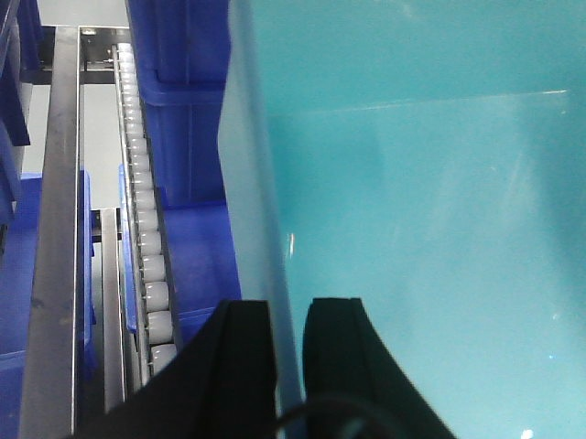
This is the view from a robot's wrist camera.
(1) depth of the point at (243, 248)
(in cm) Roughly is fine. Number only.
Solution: 17
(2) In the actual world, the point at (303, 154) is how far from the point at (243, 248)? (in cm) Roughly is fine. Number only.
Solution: 7
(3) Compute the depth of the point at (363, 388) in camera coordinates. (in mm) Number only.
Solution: 78
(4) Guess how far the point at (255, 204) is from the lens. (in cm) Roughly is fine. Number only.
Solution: 13
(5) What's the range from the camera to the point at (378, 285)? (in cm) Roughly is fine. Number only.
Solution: 21
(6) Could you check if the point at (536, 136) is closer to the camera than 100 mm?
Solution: nope
